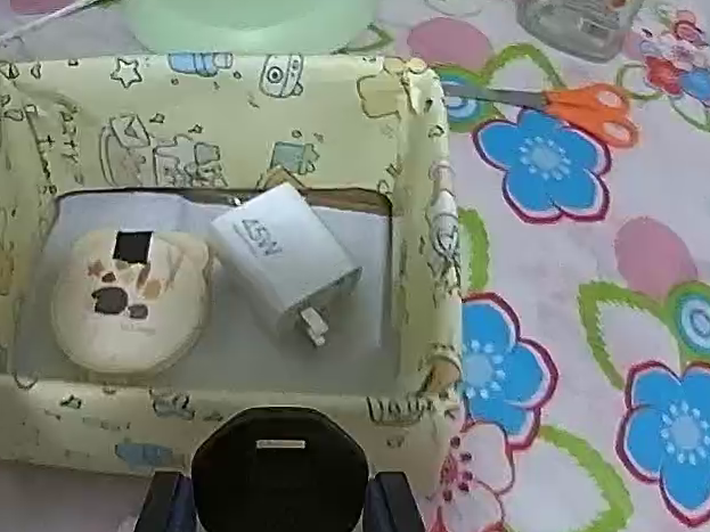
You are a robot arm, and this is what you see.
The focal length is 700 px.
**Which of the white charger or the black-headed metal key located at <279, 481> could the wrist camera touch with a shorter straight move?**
the black-headed metal key

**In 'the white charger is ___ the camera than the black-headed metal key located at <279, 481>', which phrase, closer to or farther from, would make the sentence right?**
farther from

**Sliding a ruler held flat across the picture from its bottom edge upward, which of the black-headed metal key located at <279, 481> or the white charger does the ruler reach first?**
the black-headed metal key

